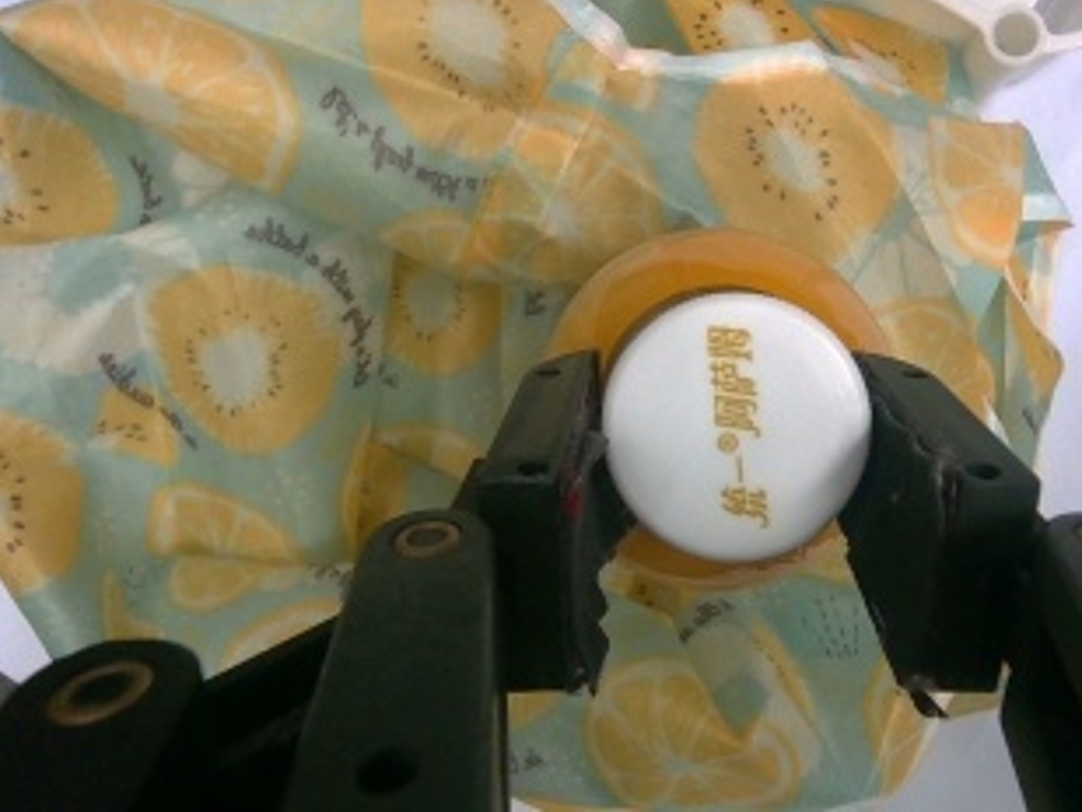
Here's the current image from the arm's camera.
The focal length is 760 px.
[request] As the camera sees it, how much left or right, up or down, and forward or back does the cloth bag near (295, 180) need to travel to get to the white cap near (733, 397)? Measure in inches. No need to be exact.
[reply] 3 inches to the right, then 2 inches down, then 3 inches back
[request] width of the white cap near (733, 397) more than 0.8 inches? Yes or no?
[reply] Yes
